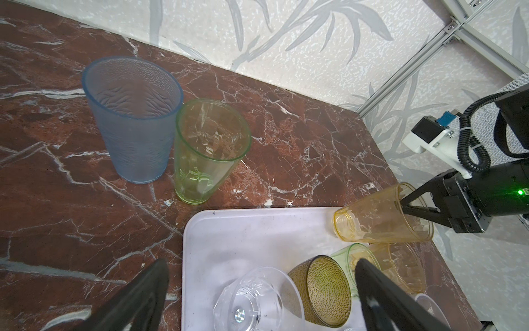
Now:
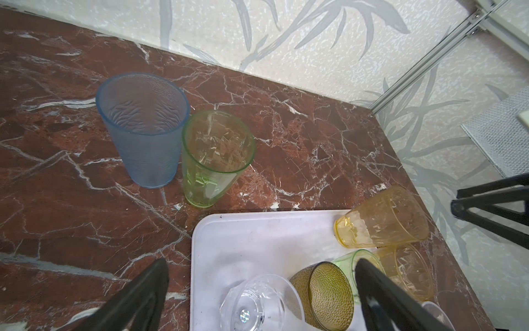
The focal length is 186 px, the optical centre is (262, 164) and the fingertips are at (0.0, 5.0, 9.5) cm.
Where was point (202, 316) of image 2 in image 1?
[194, 317]
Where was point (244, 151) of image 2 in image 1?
[238, 145]
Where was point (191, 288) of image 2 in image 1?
[183, 288]
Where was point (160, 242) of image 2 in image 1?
[149, 239]
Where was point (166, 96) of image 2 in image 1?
[157, 84]
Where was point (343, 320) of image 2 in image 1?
[341, 314]
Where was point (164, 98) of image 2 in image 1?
[156, 86]
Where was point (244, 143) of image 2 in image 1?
[237, 139]
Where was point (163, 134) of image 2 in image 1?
[156, 119]
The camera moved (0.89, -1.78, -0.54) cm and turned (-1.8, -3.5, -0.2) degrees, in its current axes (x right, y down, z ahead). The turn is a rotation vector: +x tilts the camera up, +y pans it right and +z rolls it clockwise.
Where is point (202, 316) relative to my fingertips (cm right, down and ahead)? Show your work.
Match in image 1: (194, 317)
Lens distortion: small, but non-square pixels can throw off triangulation
Depth ~ 23.9 cm
Right of the camera ~ -7.8 cm
Down from the camera ~ 18.3 cm
From the fingertips = (right, down, depth) - fingertips = (-7.8, 18.3, 23.9) - (0.0, 5.0, 9.5) = (-7.8, 13.3, 14.4) cm
Between the fingers? no
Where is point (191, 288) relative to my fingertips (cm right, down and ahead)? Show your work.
Match in image 1: (183, 288)
Lens distortion: small
Without the rotation = (183, 288) rotated by (1.8, 3.5, 0.2) degrees = (197, 277)
Parallax in y = 277 - 288 = -11 px
Pixels from centre = 277 - 164 = 113 px
Depth = (focal length * move down - pixels from centre * move ahead) / parallax = (186 * (-1.78) - 113 * (-0.54)) / (-11) = (-331.08 - (-61.02)) / (-11) = -270.06 / (-11) = 24.6 cm
Right of the camera ~ -9.4 cm
Down from the camera ~ 15.4 cm
From the fingertips = (right, down, depth) - fingertips = (-9.4, 15.4, 24.6) - (0.0, 5.0, 9.5) = (-9.4, 10.4, 15.1) cm
Between the fingers? no
